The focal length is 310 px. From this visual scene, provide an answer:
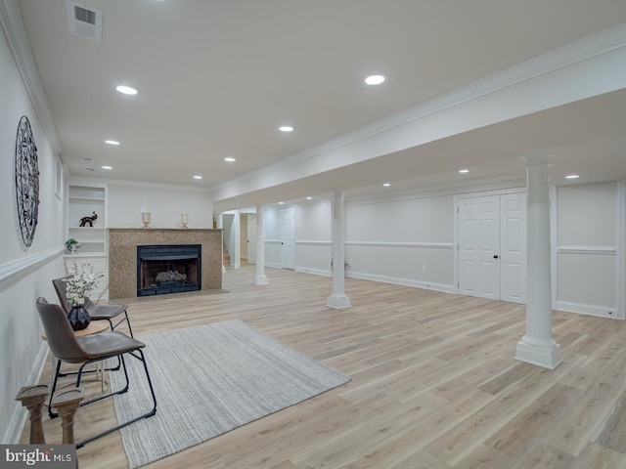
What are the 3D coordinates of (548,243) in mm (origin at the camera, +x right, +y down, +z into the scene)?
(2422, 96, 3240)

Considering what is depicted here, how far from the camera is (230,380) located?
292 centimetres

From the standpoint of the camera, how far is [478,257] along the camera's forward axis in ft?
21.8

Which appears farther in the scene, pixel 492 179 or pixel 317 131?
pixel 492 179

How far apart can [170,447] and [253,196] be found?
5451 mm

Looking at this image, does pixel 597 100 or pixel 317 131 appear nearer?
pixel 597 100

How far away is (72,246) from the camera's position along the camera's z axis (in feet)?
21.5

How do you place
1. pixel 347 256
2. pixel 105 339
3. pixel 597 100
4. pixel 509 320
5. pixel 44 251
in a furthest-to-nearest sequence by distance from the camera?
pixel 347 256, pixel 509 320, pixel 44 251, pixel 105 339, pixel 597 100

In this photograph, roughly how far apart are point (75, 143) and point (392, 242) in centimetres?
704

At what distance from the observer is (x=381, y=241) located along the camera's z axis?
8.88m

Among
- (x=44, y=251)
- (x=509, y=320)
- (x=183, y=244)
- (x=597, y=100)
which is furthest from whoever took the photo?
(x=183, y=244)

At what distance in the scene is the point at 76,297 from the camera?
8.55ft

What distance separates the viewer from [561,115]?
7.32 feet

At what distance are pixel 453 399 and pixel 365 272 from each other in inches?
270

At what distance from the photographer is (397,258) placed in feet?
27.8

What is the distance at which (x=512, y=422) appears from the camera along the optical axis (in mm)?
2279

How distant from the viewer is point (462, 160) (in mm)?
3523

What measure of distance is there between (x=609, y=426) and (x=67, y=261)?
27.3ft

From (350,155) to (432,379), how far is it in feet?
8.25

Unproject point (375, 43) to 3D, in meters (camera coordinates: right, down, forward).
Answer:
(0.40, -1.22, 2.01)

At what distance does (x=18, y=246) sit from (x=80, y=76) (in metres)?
1.37

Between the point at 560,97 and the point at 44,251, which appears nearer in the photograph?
the point at 560,97

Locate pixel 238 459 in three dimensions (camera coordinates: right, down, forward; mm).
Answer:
(-449, 1354, 1891)
